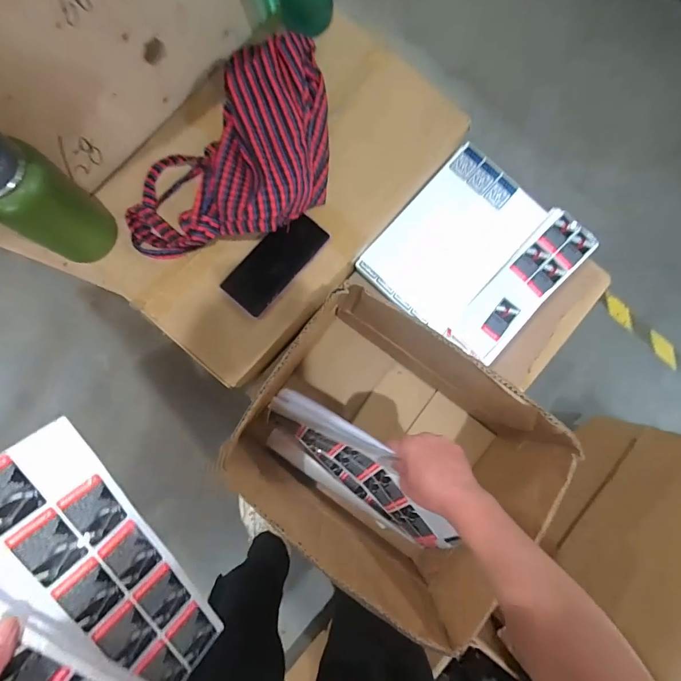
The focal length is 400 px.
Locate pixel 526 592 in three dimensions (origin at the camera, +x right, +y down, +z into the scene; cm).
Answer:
(14.6, 19.8, 31.7)

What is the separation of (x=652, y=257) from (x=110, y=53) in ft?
5.890

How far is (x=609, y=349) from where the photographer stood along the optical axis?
3.706ft

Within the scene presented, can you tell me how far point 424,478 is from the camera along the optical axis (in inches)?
15.73

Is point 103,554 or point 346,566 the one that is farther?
point 346,566

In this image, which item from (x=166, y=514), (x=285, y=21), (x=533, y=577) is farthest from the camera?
(x=166, y=514)

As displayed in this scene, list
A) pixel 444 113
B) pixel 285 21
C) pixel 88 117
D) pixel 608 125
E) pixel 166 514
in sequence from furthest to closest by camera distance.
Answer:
pixel 608 125 → pixel 166 514 → pixel 285 21 → pixel 444 113 → pixel 88 117

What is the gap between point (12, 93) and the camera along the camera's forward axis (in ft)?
1.409

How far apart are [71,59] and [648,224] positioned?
5.995 feet

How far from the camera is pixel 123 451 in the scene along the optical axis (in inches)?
45.27

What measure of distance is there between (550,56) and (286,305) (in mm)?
1619

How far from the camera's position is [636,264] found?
5.188 feet

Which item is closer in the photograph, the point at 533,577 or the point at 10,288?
the point at 533,577

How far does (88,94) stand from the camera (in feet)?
1.633

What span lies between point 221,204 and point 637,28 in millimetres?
1658

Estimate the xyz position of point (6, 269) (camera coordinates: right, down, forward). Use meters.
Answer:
(-0.938, -0.200, 1.132)

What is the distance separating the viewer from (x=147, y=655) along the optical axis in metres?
0.352

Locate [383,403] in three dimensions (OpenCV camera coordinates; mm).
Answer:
(70, 103, 654)

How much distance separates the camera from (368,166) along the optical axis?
0.591 metres

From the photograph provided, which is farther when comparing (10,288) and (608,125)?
(608,125)

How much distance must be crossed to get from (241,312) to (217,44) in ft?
1.304

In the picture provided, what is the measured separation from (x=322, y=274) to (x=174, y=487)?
834 millimetres

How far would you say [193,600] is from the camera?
38.7cm
